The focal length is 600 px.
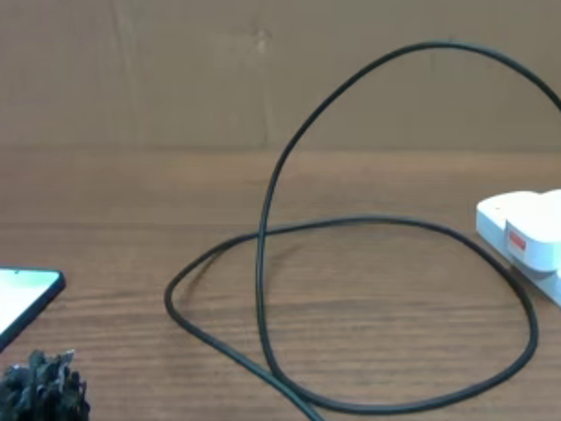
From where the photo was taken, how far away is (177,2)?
602 millimetres

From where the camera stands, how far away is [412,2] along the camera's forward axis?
0.544 metres

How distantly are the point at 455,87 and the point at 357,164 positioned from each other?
0.125 m

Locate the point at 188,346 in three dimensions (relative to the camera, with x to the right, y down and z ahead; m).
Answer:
(-0.054, 0.084, 0.389)

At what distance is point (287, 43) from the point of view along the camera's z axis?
1.947ft

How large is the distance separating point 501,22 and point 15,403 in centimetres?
54.6

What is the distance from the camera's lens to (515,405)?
30.9 cm

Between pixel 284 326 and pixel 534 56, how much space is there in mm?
358

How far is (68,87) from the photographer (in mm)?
677

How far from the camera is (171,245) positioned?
19.68 inches

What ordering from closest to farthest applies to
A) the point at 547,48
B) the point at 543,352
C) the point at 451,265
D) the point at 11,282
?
the point at 543,352, the point at 451,265, the point at 11,282, the point at 547,48

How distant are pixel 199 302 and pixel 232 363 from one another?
0.224ft

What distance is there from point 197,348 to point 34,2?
43.5cm

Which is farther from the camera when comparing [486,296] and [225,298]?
[225,298]

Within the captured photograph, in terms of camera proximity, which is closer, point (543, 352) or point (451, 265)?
point (543, 352)

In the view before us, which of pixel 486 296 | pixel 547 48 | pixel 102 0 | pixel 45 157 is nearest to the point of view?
pixel 486 296

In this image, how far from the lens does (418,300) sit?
397 millimetres

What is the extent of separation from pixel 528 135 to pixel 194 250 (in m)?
0.348

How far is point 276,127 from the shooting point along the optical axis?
0.641 meters

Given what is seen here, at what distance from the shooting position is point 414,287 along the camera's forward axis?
0.409 m

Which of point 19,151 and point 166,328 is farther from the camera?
point 19,151

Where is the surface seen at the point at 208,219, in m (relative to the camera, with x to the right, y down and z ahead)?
(-0.058, 0.007, 0.530)

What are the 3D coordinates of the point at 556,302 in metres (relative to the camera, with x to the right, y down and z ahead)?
(0.182, 0.062, 0.374)
